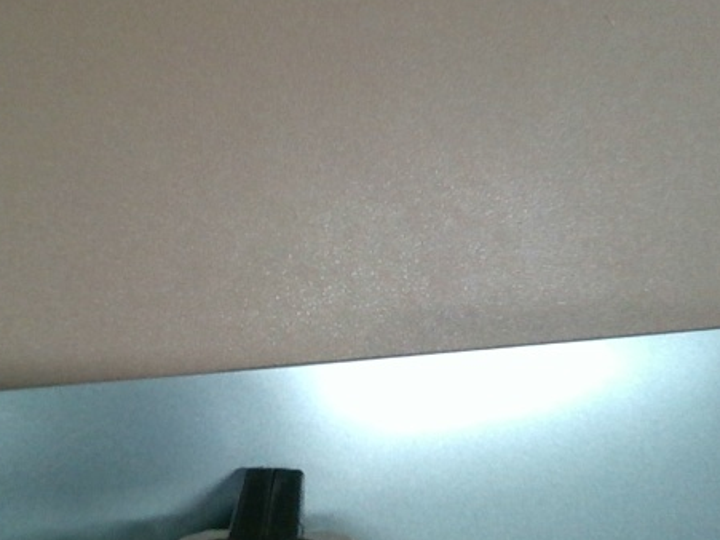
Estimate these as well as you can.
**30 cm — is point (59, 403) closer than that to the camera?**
yes

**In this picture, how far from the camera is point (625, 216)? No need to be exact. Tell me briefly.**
The distance between the lens and point (625, 216) is 20 cm.

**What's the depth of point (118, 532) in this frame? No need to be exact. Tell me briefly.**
The camera sees point (118, 532) at a depth of 15 cm.

